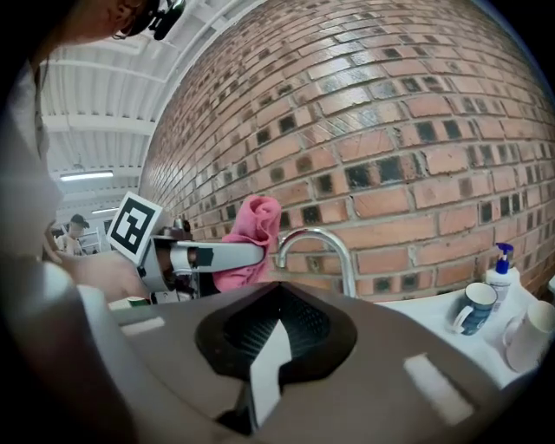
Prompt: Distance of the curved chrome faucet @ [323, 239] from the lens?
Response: The depth is 8.3 in.

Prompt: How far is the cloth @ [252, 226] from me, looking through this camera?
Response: 5.8 in from the camera.

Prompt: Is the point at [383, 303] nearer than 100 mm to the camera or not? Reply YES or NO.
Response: NO

